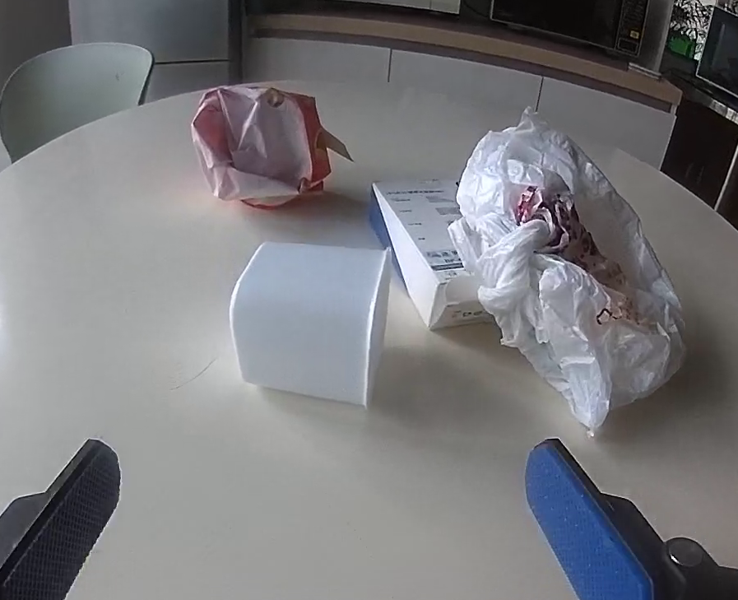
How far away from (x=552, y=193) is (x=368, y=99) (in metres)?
0.440

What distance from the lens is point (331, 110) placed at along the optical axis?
55.4 cm

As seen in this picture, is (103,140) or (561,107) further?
(561,107)

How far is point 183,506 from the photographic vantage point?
175 millimetres

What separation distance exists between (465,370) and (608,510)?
170 mm

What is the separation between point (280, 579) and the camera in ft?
0.516

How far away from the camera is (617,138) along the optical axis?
3.917 ft

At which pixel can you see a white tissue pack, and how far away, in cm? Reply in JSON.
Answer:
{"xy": [310, 331], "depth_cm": 20.0}

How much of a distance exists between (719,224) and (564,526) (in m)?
0.512

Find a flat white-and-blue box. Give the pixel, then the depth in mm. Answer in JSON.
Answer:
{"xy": [425, 248], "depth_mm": 274}

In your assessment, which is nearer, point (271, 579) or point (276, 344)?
point (271, 579)

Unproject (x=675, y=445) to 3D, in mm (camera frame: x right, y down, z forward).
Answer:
(159, 73, 218)

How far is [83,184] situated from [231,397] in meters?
0.277

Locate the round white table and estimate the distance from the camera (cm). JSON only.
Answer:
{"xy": [117, 586], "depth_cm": 14.4}

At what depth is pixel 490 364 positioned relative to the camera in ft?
0.836

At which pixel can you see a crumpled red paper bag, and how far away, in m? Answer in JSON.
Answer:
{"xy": [261, 150], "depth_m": 0.328}

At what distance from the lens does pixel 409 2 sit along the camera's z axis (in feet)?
4.013

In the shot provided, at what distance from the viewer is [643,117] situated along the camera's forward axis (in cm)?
114.0

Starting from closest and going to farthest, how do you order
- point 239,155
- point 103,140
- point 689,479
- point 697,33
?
point 689,479 → point 239,155 → point 103,140 → point 697,33

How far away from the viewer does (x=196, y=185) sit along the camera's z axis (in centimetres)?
38.3

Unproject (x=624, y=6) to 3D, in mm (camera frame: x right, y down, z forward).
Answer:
(716, -793, 1089)
